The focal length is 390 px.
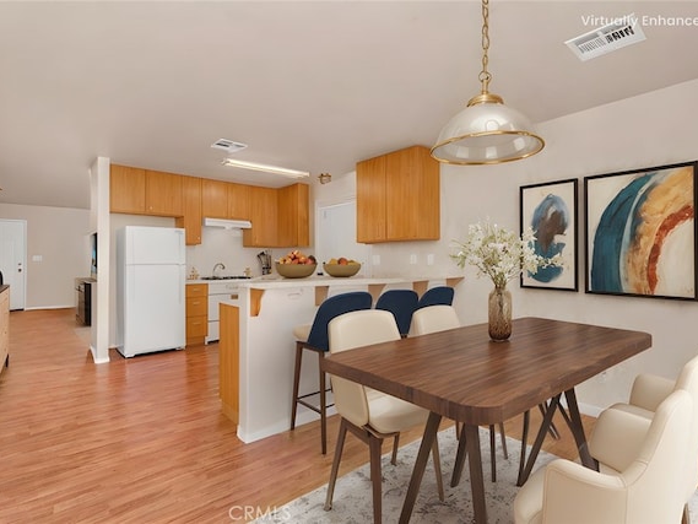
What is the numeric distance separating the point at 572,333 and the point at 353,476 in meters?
1.41

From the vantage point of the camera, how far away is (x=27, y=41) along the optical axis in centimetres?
208

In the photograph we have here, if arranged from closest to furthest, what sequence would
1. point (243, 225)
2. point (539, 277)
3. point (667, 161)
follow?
1. point (667, 161)
2. point (539, 277)
3. point (243, 225)

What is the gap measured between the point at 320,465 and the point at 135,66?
8.84 ft

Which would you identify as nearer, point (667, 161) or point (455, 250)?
point (667, 161)

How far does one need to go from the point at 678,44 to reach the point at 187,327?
545 centimetres

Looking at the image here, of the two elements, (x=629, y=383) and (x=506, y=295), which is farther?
(x=629, y=383)

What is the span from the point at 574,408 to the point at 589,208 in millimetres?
1778

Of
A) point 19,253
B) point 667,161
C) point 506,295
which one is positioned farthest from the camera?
point 19,253

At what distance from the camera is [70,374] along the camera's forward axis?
3913mm

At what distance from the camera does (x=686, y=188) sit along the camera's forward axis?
8.86ft

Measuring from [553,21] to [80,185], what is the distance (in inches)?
272

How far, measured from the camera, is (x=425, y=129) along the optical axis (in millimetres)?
3621

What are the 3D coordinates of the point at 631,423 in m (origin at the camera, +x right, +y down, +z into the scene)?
(1.06, 0.61, 1.51)

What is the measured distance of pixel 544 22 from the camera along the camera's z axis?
204 cm

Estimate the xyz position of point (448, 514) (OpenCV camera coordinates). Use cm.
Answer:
(48, 122, 189)

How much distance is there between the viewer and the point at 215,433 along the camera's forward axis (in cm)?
265

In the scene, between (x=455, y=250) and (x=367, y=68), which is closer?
(x=367, y=68)

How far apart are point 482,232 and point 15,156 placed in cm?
536

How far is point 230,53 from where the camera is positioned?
7.41ft

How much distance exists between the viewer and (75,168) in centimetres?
503

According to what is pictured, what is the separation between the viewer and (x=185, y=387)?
11.8 ft

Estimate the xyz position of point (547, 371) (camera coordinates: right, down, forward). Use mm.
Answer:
(689, 380, 1387)
